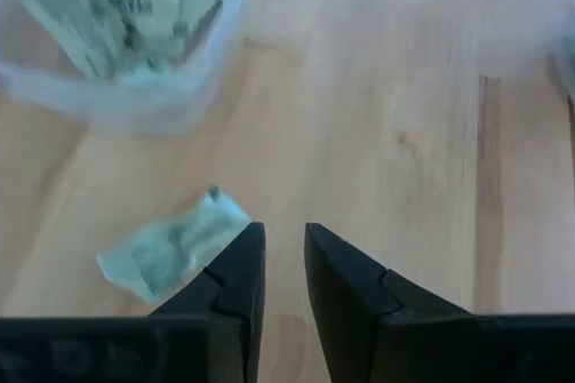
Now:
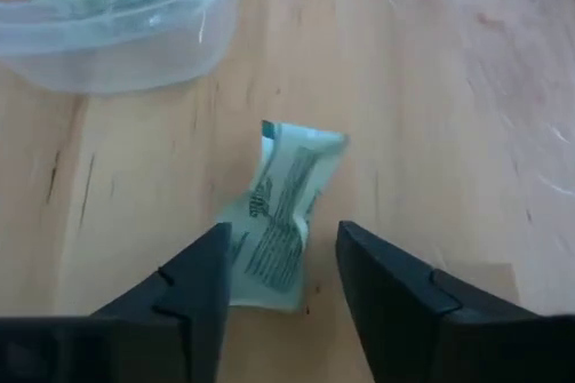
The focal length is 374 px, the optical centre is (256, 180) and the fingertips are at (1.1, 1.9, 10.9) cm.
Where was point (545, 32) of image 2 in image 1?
[445, 163]
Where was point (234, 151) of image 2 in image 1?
[187, 193]
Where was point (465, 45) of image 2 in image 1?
[383, 156]
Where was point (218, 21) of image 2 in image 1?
[197, 101]
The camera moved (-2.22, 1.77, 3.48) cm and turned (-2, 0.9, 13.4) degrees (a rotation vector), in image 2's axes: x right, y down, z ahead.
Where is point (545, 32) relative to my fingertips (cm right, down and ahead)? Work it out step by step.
Same point in image 1: (445, 163)
Lens distortion: small
Corrected for the turn = (445, 163) rotated by (2, -0.9, -13.4) degrees = (428, 108)
Disparity in x = 428 − 545 = -117 px
Pixels from centre = 428 − 256 = 172 px
Depth = (focal length × move right − pixels from centre × move ahead) / disparity = (374 × (-2.22) − 172 × 3.48) / (-117) = (-830.28 − 598.56) / (-117) = -1428.84 / (-117) = 12.2 cm
Right of the camera ≈ 9.6 cm
Down from the camera ≈ -4.9 cm
Offset = (right, down, depth) − fingertips = (9.6, -4.9, 12.2) − (1.1, 1.9, 10.9) = (8.5, -6.8, 1.3) cm
Between the fingers? no
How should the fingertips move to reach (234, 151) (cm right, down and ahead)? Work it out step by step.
Same point in image 1: (187, 193)
Lens distortion: small
Corrected for the turn = (187, 193) rotated by (2, -0.9, -13.4) degrees = (184, 196)
Disparity in x = 184 − 234 = -50 px
Pixels from centre = 184 − 256 = -72 px
Depth = (focal length × move right − pixels from centre × move ahead) / disparity = (374 × (-2.22) − (-72) × 3.48) / (-50) = (-830.28 − (-250.56)) / (-50) = -579.72 / (-50) = 11.6 cm
Right of the camera = (x − centre x) × depth / focal length = (234 − 256) × 11.6 / 374 = -0.7 cm
Down from the camera = (y − centre y) × depth / focal length = (151 − 180) × 11.6 / 374 = -0.9 cm
Offset = (right, down, depth) − fingertips = (-0.7, -0.9, 11.6) − (1.1, 1.9, 10.9) = (-1.8, -2.8, 0.7) cm
Between the fingers? no
